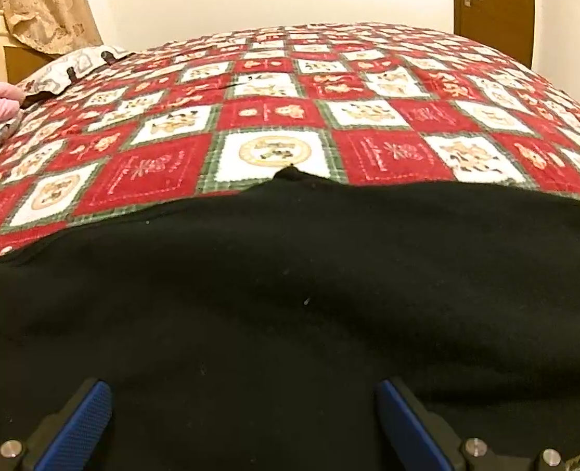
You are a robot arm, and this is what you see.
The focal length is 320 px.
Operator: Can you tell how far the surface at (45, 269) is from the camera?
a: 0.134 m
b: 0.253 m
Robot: a
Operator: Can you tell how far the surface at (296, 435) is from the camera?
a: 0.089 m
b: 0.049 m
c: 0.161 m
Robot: a
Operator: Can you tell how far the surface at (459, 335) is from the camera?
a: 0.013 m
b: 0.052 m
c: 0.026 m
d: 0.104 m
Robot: d
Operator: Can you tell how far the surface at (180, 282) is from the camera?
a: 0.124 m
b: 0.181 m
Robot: a
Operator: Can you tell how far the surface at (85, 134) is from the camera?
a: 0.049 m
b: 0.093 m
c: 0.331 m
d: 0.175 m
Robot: c
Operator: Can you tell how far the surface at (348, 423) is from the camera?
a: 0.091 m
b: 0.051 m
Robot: a
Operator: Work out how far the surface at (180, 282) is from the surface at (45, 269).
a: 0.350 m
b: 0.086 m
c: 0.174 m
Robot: b
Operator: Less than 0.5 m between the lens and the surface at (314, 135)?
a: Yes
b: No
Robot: a
